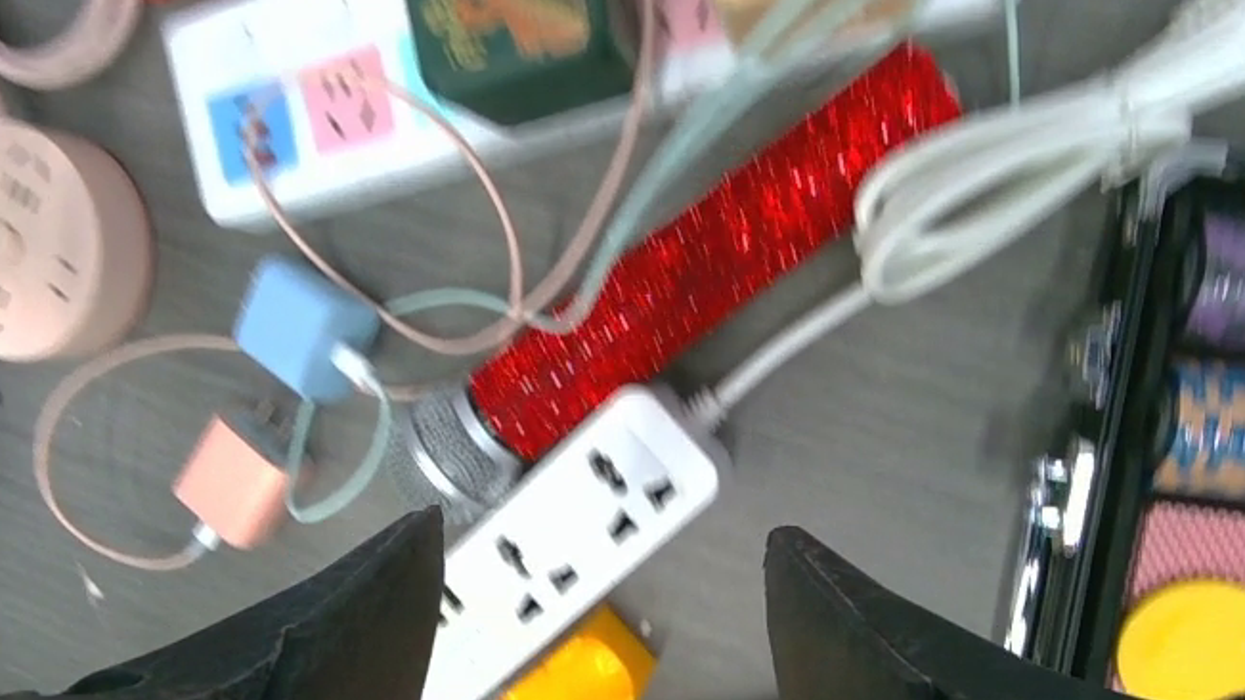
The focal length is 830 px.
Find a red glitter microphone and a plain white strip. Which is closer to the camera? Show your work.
Red glitter microphone: pixel (702, 255), depth: about 27.4 cm
Plain white strip: pixel (568, 530), depth: about 30.3 cm
Depths: 27.4 < 30.3
Closer: red glitter microphone
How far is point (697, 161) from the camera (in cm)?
29.9
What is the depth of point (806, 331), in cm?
28.9
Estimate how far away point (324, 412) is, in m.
0.36
